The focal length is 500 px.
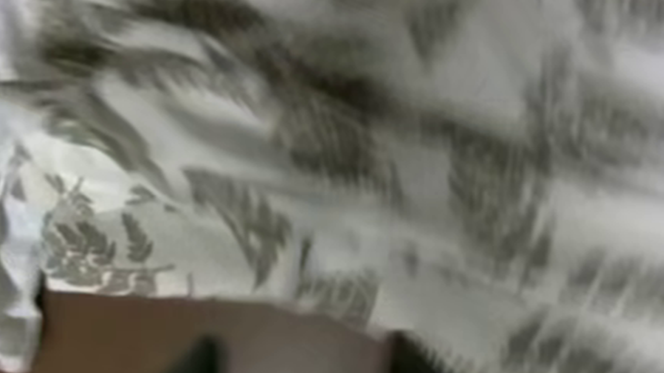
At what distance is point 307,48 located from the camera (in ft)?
0.828

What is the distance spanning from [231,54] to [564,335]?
0.731 ft

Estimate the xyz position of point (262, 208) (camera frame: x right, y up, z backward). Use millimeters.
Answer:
(-38, -11, -267)

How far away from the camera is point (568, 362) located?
26.4 cm

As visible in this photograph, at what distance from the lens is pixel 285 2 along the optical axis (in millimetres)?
273

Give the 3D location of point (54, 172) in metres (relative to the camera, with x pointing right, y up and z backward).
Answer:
(-0.158, 0.008, -0.274)

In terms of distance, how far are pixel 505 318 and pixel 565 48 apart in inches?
5.55

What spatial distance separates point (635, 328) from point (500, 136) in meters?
0.116

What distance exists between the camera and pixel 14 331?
274mm

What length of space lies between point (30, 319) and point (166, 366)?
3.31 inches

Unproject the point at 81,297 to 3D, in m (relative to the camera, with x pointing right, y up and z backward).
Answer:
(-0.148, -0.065, -0.285)

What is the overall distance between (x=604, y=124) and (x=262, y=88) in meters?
0.174

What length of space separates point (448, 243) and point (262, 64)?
0.132 metres

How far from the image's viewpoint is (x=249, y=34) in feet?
0.853

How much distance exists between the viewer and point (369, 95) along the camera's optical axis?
27.2 cm

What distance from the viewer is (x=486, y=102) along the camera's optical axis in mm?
269

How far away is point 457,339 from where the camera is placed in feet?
0.863

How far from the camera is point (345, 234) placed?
267 mm
